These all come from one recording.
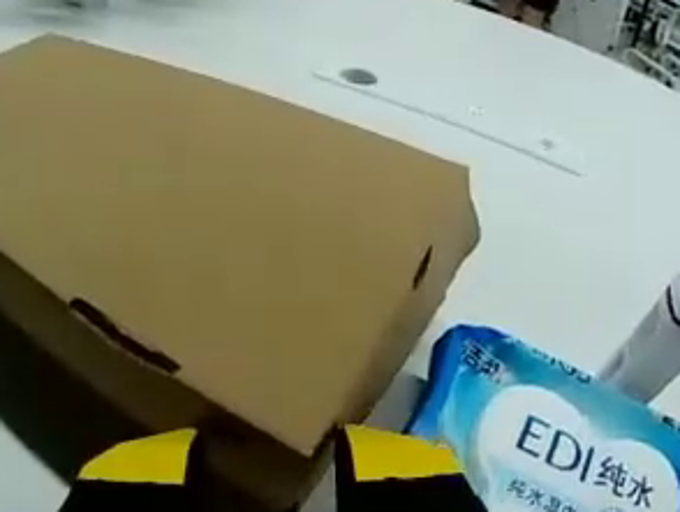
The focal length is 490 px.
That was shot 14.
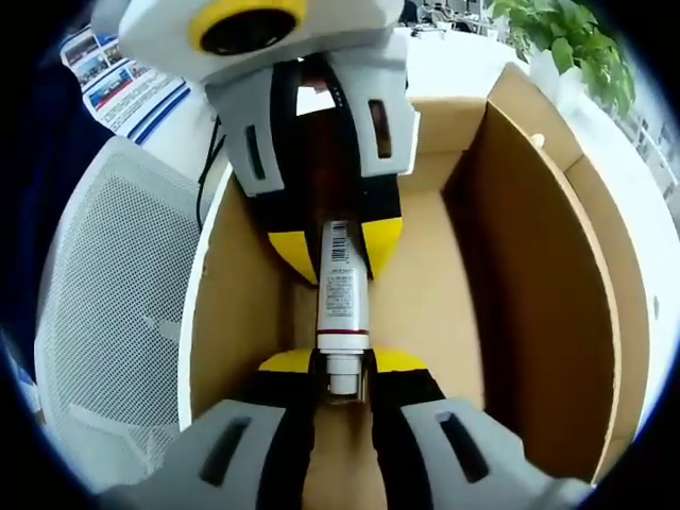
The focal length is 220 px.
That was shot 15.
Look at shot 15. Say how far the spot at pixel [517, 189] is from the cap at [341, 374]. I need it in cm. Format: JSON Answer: {"result_cm": 14.0}
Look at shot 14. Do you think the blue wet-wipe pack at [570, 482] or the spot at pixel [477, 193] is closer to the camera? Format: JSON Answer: {"result": "blue wet-wipe pack at [570, 482]"}
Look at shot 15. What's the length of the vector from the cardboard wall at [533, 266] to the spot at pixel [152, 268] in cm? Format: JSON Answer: {"result_cm": 32.3}
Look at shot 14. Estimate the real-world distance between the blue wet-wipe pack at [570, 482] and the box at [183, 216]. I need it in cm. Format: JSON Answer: {"result_cm": 17.9}
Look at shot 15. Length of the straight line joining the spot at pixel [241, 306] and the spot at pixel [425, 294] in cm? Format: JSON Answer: {"result_cm": 11.1}
